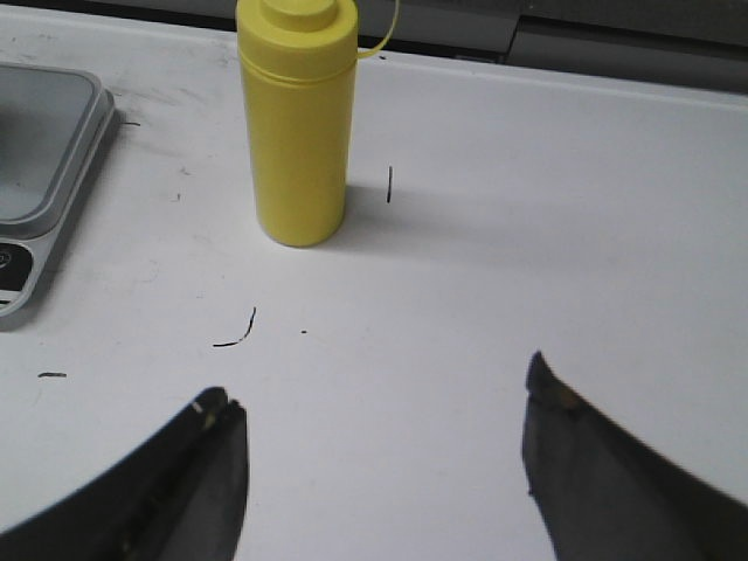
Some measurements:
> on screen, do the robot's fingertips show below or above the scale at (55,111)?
Below
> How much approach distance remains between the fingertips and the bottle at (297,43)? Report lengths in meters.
0.194 meters
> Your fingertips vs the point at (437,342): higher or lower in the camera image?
Lower
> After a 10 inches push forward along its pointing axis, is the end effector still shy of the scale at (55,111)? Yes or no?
Yes
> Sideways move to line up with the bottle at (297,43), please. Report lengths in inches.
Left: 1.5 inches
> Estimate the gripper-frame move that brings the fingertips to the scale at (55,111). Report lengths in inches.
Left: 8.8 inches, up: 1.2 inches, forward: 12.5 inches
